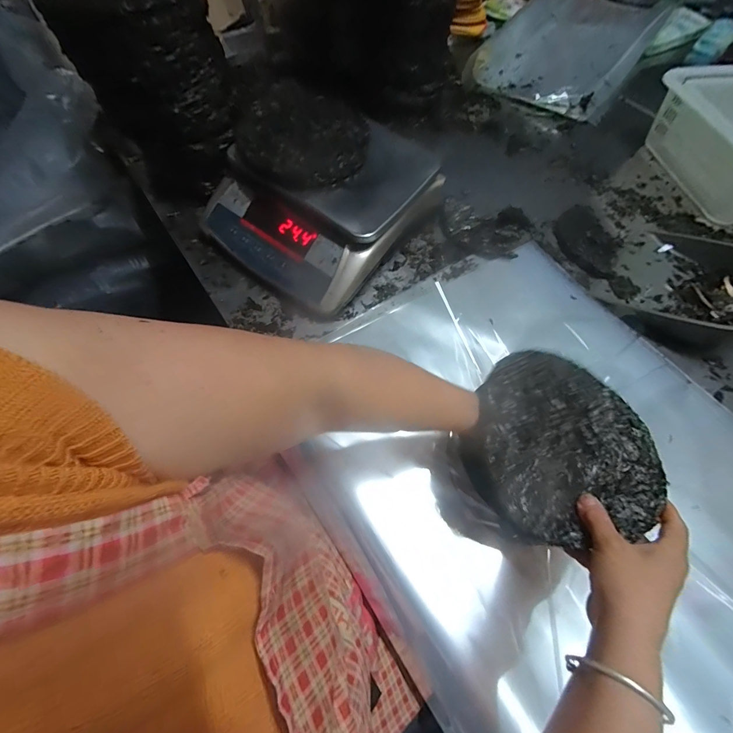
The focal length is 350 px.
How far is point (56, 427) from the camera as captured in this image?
0.123 m

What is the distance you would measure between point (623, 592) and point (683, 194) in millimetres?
789

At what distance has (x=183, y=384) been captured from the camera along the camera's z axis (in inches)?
8.40

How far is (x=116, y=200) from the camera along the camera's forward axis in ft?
2.437

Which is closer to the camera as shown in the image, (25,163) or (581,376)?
(581,376)

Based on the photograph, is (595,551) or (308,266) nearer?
(595,551)

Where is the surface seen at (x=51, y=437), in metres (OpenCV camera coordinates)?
(-0.109, 0.024, 0.121)

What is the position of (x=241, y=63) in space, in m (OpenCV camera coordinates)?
(-0.294, -0.711, 0.826)

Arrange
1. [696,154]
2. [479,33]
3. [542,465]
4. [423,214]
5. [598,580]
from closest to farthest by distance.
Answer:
1. [598,580]
2. [542,465]
3. [423,214]
4. [696,154]
5. [479,33]

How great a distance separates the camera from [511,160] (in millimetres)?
728

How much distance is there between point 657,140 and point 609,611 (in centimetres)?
91.9

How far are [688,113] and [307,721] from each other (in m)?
1.065

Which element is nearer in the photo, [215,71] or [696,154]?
[215,71]

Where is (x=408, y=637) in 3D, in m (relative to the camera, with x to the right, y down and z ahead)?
(0.051, 0.335, 0.434)

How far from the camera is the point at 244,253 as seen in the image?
1.811 feet

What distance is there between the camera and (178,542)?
0.512 feet

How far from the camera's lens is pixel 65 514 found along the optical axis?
0.388ft

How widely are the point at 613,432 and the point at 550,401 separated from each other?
0.076 m

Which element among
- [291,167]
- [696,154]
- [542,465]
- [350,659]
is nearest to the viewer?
[350,659]

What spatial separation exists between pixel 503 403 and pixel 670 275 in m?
0.487

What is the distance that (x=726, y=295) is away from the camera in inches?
22.01

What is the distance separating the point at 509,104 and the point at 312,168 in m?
0.607

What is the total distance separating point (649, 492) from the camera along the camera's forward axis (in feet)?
1.099
